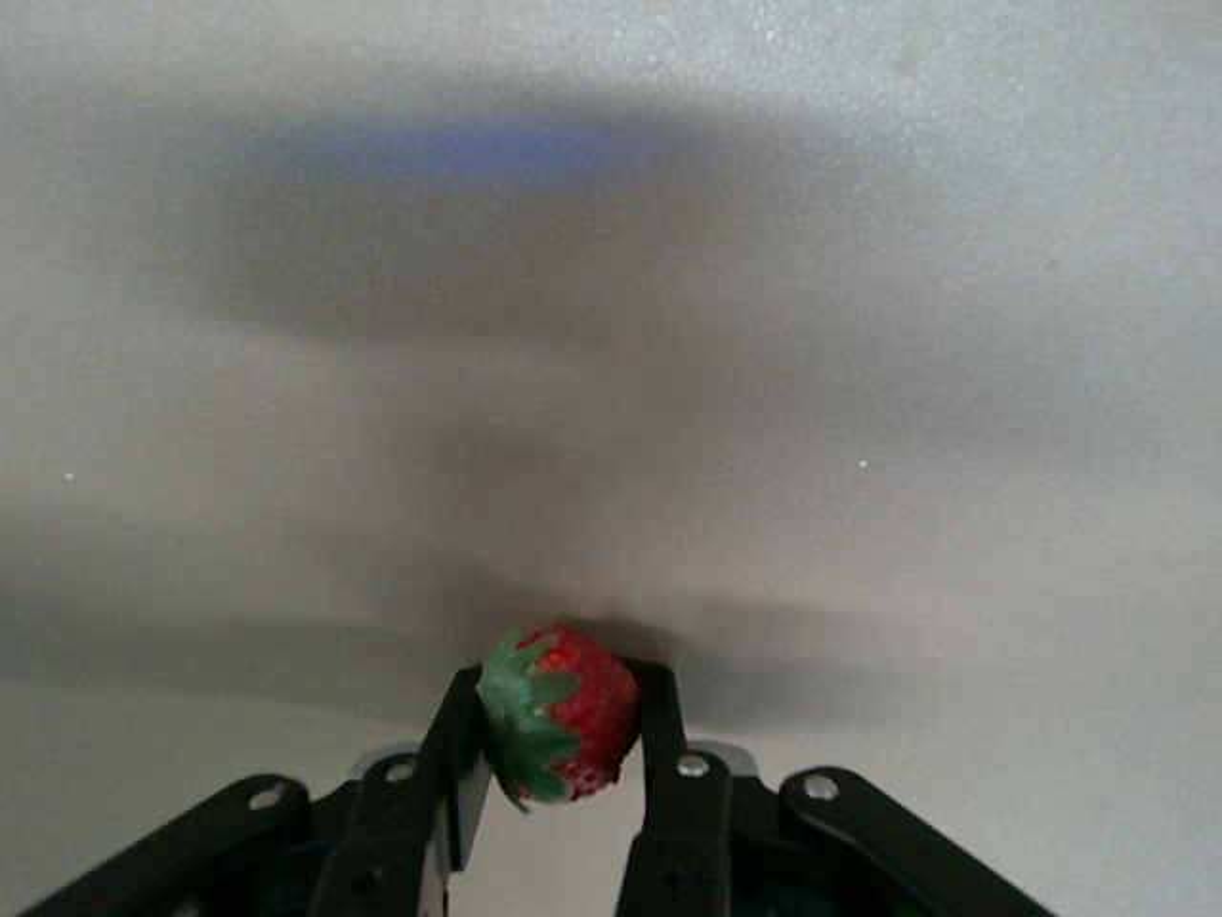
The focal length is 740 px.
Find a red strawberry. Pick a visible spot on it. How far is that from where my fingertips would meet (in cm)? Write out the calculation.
Where the fingertips would meet: pixel (567, 730), depth ≈ 16.4 cm
Red strawberry: pixel (558, 696), depth ≈ 12.6 cm
Ahead = object depth - fingertip depth = 12.6 - 16.4 = -3.8 cm
Right of the fingertips ≈ 0.1 cm
Down from the fingertips ≈ -2.0 cm
Distance = √(ahead² + right² + down²) = √((-3.8)² + 0.1² + (-2.0)²) = 4.3 cm
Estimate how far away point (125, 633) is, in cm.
15.0
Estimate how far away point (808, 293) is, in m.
0.12
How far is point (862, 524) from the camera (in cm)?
13.3
